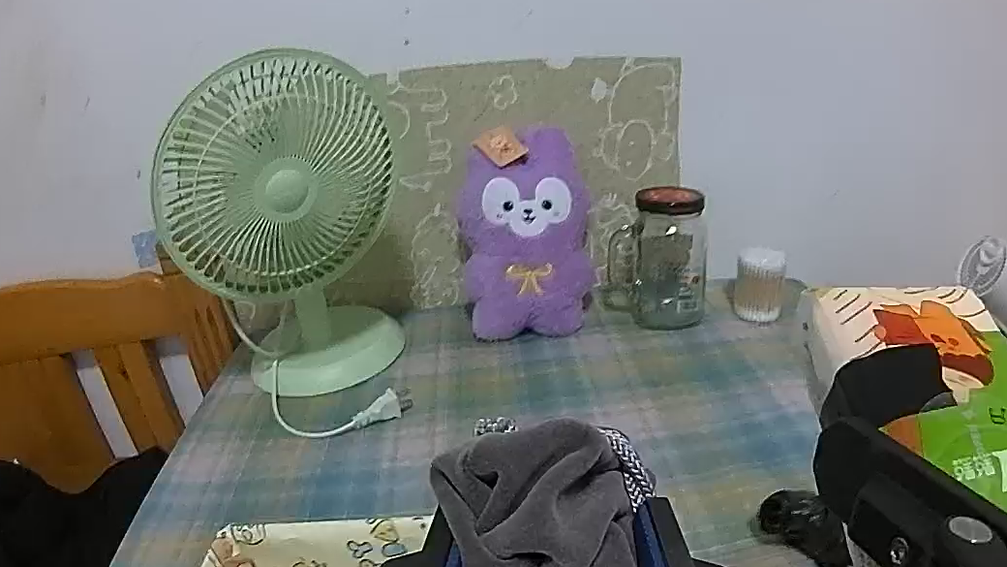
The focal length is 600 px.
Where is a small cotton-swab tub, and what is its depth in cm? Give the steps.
Position in the image: (762, 284)
Endpoints: (755, 323), (765, 247)
Span in pixels = √((765 - 755)² + (323 - 247)²) = 77 px
True span ≈ 8.5 cm
Distance from the camera = focal length · true span / span in pixels = 600 · 8.5 / 77 = 66.2 cm
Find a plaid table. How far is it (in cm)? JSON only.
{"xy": [641, 386], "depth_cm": 53.6}
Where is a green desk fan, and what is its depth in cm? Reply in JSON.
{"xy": [278, 211], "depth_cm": 42.4}
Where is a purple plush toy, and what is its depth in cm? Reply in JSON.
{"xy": [530, 236], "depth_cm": 58.8}
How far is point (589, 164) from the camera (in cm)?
65.7
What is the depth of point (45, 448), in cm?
69.2
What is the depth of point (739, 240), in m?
0.722
